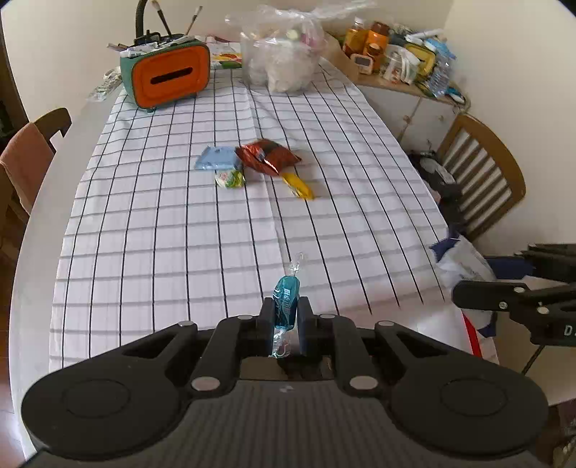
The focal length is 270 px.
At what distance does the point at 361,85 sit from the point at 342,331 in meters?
0.84

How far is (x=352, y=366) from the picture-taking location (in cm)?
6.6

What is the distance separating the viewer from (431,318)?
0.31m

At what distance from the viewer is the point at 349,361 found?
0.07m

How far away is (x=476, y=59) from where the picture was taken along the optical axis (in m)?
0.72

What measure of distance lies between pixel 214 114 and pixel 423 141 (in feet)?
2.91

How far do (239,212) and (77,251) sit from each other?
0.876ft

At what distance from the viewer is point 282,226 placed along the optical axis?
0.40 m

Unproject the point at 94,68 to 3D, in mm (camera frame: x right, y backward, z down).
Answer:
(-700, -650, -629)

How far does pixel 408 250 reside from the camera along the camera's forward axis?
0.42 meters

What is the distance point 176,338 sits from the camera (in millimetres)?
84

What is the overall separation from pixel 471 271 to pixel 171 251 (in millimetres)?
349

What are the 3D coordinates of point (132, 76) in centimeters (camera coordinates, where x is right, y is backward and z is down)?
(-30.9, -40.7, -33.1)

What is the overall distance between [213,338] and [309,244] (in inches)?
12.44

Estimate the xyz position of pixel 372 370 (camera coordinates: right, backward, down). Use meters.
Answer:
(0.023, -0.063, 0.035)

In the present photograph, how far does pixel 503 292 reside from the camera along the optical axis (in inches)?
4.54

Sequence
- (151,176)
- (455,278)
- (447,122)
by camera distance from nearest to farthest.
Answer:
(455,278) → (151,176) → (447,122)

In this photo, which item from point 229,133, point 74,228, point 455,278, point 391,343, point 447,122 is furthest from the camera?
point 447,122

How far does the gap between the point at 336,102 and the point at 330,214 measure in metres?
0.39

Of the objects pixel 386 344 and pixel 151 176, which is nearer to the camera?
pixel 386 344

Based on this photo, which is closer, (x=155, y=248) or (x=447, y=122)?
(x=155, y=248)

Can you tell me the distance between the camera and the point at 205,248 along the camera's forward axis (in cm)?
36.3

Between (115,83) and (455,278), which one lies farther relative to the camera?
(115,83)
